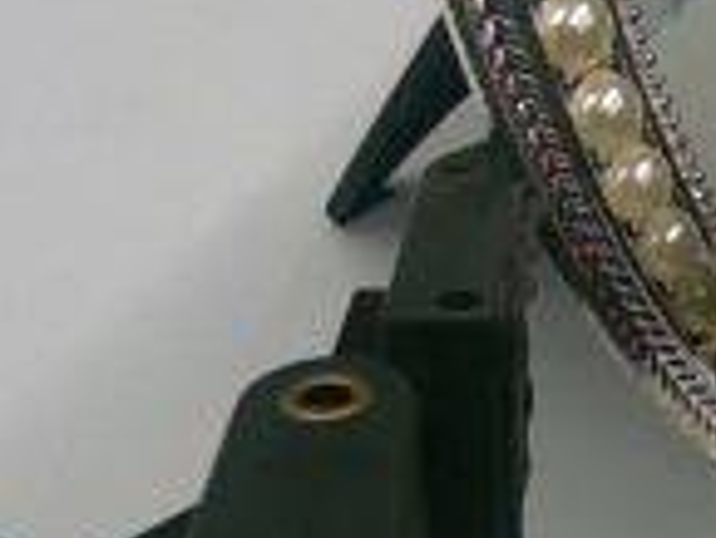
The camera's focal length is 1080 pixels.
### depth from camera for the dark back strut at (402, 135)
20.0 centimetres

### Give the depth of the spot at pixel (382, 155) relative to the camera.
20.4 centimetres

### How far away does the spot at pixel (259, 367) sit from the point where this was shot?
19.9 centimetres

### The spot at pixel (66, 496) or the spot at pixel (283, 491), which one's closer?
The spot at pixel (283, 491)

